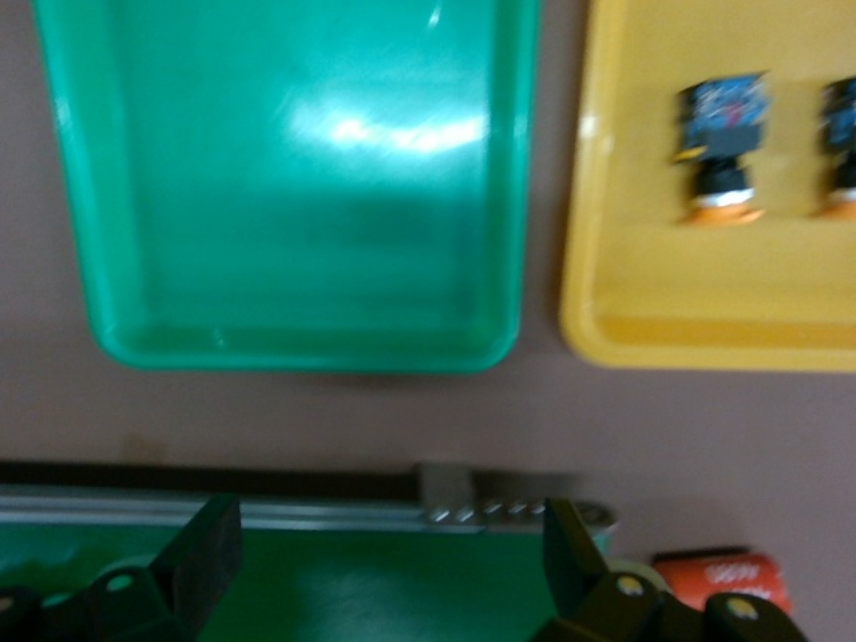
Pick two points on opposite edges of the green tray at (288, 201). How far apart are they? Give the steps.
Actual size ≈ 25.2 cm
Opposite edges: (66, 186), (526, 186)
Size in pixels = 526 − 66 = 460 px
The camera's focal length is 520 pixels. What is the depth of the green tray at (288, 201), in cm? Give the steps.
Distance from the camera = focal length × actual size ÷ size in pixels = 520 × 25.2 ÷ 460 = 28.5 cm
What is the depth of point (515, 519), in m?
0.307
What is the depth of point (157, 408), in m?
0.343
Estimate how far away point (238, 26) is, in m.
0.279
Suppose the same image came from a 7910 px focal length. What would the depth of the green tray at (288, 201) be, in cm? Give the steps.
Distance from the camera = focal length × actual size ÷ size in pixels = 7910 × 25.2 ÷ 460 = 433.3 cm
